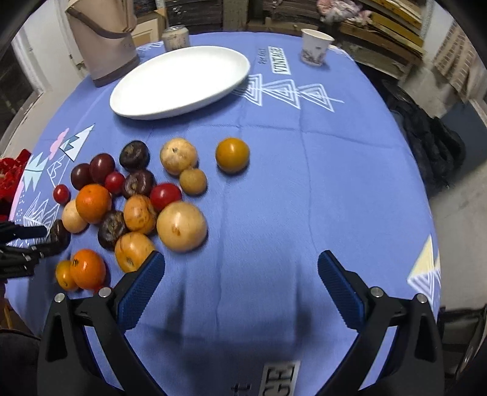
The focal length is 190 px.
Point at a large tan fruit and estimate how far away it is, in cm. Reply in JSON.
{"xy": [182, 226], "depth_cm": 14.7}
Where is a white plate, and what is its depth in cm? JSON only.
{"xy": [146, 105], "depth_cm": 25.6}
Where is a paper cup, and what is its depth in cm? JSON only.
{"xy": [315, 47], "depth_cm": 27.9}
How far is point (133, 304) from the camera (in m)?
0.066
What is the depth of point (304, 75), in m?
0.302
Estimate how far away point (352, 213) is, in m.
0.184
